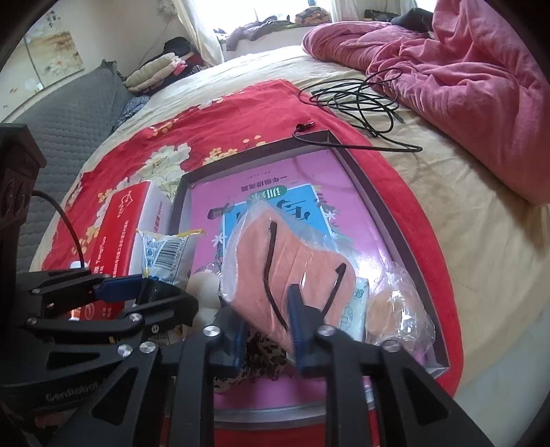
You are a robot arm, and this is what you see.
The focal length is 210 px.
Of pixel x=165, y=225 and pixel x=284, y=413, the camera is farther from pixel x=165, y=225.
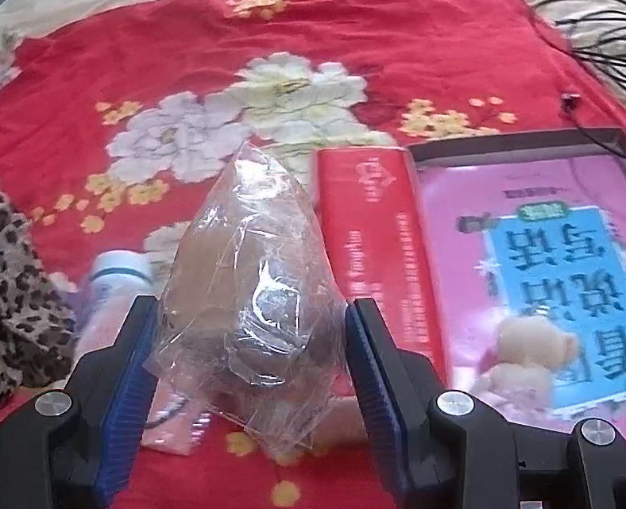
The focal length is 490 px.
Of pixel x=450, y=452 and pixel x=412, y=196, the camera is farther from pixel x=412, y=196.
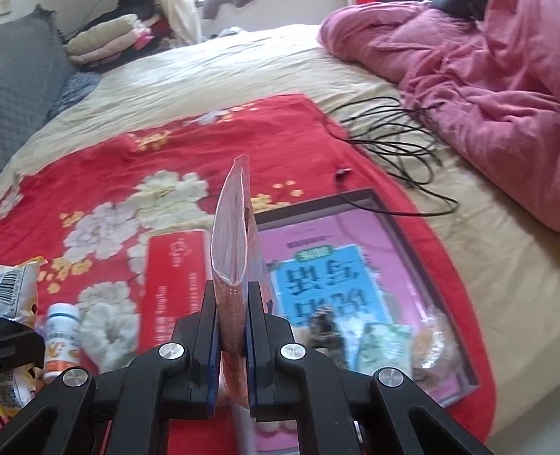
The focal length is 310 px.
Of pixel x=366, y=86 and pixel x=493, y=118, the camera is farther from pixel x=366, y=86.
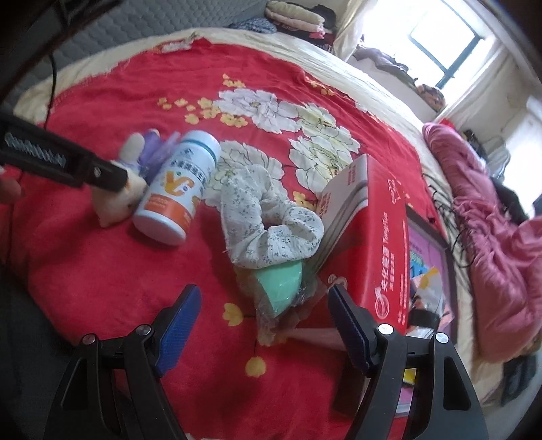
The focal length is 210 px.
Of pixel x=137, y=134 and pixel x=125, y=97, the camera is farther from pixel x=125, y=97.
